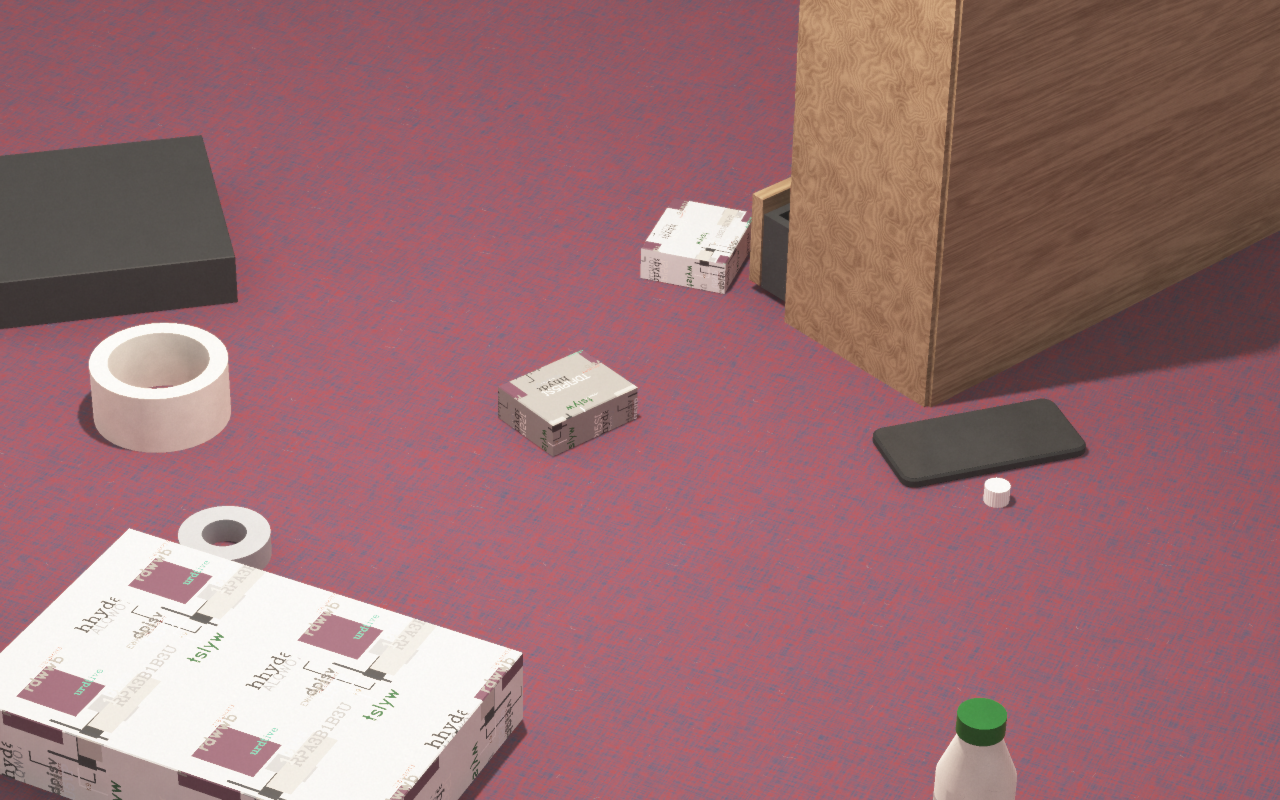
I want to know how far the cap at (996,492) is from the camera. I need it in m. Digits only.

2.4

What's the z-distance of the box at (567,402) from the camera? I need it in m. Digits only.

2.5

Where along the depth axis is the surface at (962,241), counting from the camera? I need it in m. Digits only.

2.5

